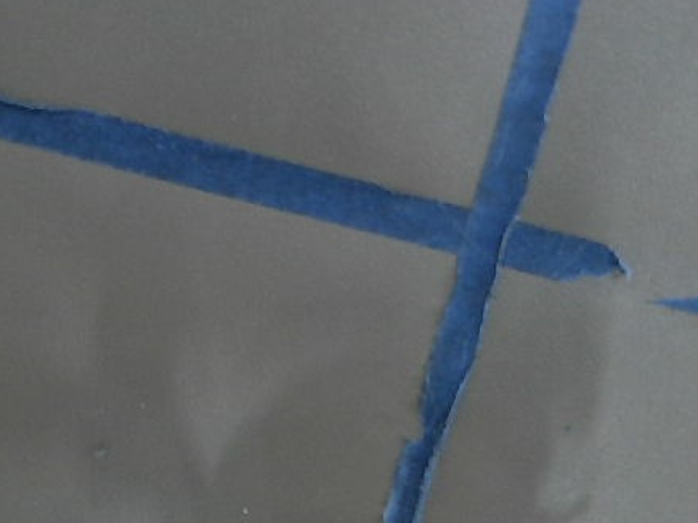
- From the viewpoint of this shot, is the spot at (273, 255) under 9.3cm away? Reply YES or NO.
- NO
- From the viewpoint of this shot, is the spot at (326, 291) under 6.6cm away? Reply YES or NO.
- NO
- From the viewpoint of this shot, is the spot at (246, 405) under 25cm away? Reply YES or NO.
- YES
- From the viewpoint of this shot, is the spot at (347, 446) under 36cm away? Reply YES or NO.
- YES
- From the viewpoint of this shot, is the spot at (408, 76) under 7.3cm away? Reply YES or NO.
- NO
